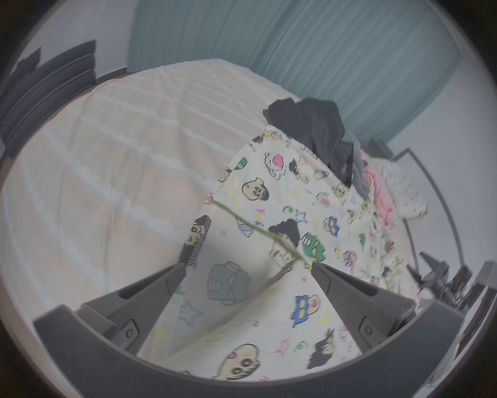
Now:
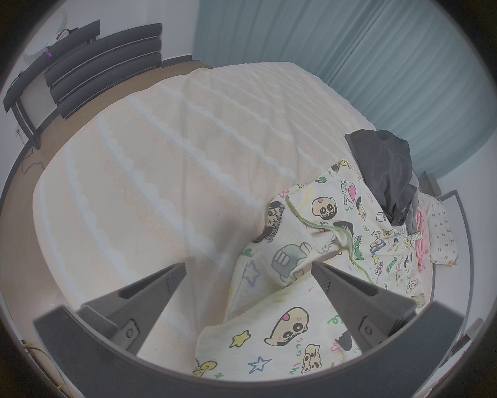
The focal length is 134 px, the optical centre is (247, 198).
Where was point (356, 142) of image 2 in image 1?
[273, 115]
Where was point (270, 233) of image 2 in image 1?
moved
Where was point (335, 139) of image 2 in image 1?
[247, 116]
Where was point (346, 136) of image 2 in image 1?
[264, 112]
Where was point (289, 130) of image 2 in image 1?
[179, 115]
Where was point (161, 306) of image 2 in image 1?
on the gripper
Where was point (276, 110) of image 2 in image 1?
[171, 101]
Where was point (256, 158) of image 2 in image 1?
[127, 151]
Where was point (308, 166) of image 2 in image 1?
[194, 145]
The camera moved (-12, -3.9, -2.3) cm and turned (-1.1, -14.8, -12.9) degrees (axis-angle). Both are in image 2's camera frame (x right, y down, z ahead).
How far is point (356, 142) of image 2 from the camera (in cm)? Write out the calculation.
Match in image 1: (273, 115)
Lens distortion: too large to triangulate
Depth ≈ 30.9 cm
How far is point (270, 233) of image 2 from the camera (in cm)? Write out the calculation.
Match in image 1: it moved, so can't triangulate
Depth ≈ 15.1 cm
